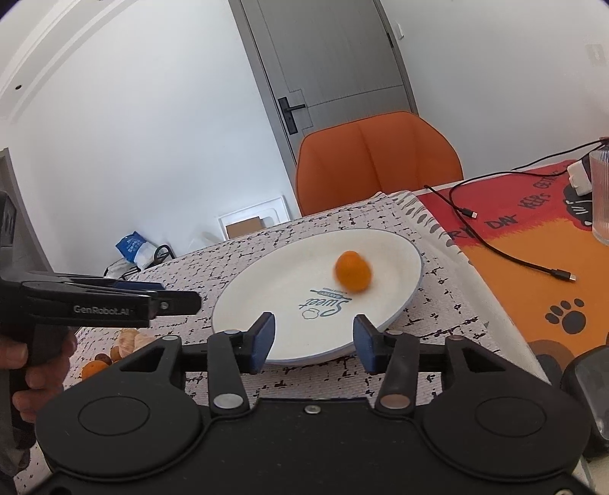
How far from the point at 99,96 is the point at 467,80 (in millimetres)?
2317

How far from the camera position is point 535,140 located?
603mm

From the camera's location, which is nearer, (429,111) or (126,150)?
(429,111)

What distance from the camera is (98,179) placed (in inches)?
66.55

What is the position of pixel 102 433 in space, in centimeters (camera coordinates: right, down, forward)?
(-4.2, 3.6, 3.6)

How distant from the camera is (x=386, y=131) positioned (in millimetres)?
765

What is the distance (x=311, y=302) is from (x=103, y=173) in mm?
2210

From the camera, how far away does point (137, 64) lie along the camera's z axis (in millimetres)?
1360

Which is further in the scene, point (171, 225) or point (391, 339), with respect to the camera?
point (171, 225)

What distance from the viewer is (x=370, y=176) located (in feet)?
2.587

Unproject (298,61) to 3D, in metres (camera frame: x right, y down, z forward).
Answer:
(-0.085, -1.124, 1.407)

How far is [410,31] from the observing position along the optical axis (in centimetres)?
108.5

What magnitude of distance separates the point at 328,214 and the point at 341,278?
0.264 m

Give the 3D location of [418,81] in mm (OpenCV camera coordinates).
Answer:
(594, -953, 1310)

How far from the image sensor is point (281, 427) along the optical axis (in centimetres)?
4.9

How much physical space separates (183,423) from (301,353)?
0.186 m

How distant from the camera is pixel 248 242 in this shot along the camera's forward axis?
0.530 m

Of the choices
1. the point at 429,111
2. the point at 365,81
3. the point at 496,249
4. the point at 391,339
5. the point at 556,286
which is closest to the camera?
the point at 391,339

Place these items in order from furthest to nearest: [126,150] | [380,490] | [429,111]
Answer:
[126,150]
[429,111]
[380,490]

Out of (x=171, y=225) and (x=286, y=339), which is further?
(x=171, y=225)

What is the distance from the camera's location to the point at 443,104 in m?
1.143

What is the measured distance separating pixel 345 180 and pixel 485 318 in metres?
0.630

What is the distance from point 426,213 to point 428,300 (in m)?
0.171
